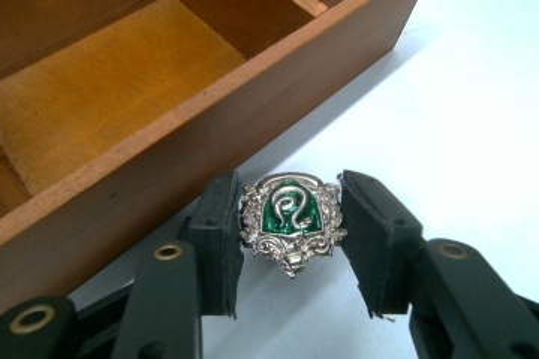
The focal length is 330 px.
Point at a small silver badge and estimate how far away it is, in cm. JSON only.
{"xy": [292, 217], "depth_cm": 8.7}
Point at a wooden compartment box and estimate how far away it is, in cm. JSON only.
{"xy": [165, 150], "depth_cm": 9.8}
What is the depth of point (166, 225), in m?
0.13
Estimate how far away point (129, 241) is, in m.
0.12
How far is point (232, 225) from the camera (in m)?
0.08
